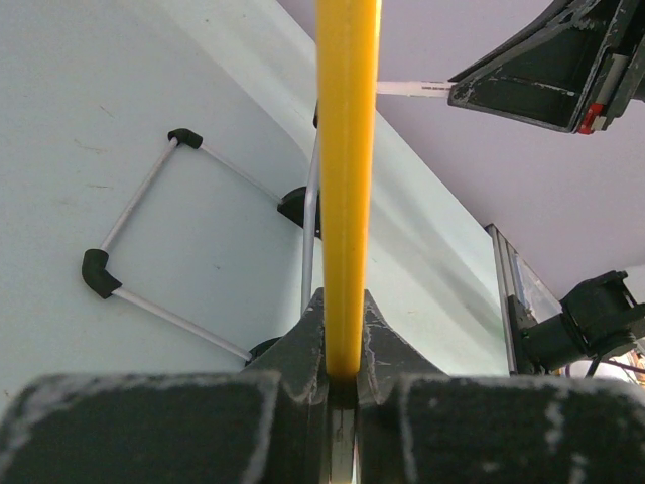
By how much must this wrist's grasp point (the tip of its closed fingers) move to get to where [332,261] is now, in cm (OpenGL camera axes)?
(-0.7, 1.6, 7.6)

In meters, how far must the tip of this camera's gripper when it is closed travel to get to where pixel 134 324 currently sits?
0.133

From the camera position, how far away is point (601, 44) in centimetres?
23.9

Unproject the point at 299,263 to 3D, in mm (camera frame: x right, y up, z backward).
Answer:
(-18, -17, -351)

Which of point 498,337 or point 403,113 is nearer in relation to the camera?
point 498,337

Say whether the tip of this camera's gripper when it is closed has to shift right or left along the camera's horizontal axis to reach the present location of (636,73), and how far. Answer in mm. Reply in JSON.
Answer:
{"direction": "right", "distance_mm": 174}

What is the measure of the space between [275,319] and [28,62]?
0.730ft

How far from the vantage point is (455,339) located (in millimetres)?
461

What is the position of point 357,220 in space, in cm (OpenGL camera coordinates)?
(0.5, 0.3, -6.7)

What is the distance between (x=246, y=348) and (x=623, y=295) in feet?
1.497

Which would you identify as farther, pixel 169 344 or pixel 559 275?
pixel 559 275

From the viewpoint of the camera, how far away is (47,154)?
250mm

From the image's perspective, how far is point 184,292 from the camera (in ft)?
0.851

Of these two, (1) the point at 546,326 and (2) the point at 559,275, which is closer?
(1) the point at 546,326

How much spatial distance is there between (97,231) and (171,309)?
5.8 cm

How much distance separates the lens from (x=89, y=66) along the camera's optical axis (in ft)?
1.028

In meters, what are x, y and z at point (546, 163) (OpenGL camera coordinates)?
(0.391, 0.136, -0.729)

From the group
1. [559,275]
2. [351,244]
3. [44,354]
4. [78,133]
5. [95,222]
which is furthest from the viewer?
[559,275]

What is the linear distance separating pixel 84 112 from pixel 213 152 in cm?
9.2

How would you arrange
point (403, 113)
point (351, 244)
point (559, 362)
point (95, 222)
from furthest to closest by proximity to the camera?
1. point (403, 113)
2. point (559, 362)
3. point (95, 222)
4. point (351, 244)

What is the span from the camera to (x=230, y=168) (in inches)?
14.04

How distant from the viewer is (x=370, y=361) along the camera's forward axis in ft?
0.275

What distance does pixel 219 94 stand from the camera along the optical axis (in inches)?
16.15

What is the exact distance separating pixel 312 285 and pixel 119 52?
23.5 cm

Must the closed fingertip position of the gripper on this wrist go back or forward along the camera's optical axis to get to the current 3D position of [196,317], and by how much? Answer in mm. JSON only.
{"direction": "forward", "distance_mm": 106}

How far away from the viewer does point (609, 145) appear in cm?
68.6

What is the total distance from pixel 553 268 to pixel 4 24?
0.878 metres
